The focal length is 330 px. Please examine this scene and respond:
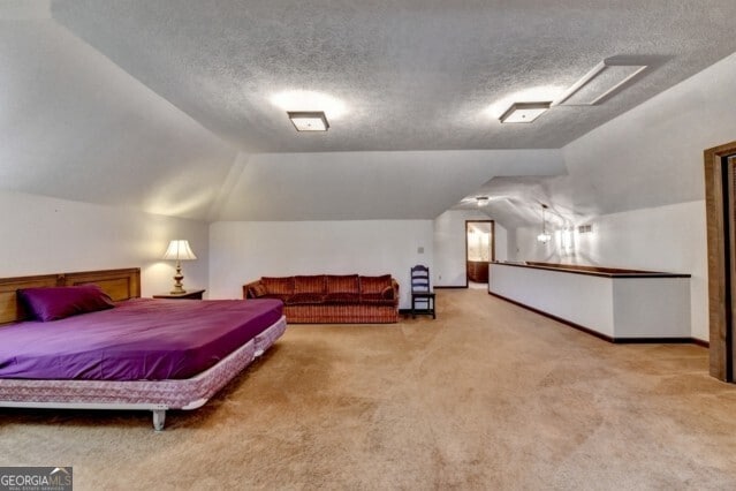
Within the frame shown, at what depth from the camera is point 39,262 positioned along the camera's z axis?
342cm

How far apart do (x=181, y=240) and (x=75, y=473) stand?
394cm

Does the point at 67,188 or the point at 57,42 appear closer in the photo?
the point at 57,42

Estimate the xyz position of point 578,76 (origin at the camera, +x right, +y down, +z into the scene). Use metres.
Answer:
(1.83, -1.46, 2.90)

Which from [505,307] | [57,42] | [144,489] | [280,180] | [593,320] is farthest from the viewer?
[505,307]

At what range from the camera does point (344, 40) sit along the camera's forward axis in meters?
2.35

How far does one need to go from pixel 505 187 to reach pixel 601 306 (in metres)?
2.90

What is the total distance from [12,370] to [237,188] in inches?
153

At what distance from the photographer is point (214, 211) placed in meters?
6.26

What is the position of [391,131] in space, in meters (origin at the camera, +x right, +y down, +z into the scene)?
(0.29, -1.43, 4.22)

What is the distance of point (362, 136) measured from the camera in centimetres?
438

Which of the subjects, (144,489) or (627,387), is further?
(627,387)

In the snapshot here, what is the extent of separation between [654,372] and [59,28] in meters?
5.70

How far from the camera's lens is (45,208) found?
11.5ft

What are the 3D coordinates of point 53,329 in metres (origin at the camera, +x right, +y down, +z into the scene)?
(-2.66, 0.71, 2.84)

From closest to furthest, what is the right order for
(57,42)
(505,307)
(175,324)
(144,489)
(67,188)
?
(144,489)
(57,42)
(175,324)
(67,188)
(505,307)

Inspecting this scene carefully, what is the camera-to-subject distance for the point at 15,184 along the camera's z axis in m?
3.18

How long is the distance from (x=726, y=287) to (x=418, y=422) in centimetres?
320

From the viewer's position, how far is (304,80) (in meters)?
2.89

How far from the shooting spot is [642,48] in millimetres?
2488

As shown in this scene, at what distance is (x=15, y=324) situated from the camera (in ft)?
10.00

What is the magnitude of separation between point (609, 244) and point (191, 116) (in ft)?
21.6

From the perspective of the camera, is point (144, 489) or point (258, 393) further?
point (258, 393)
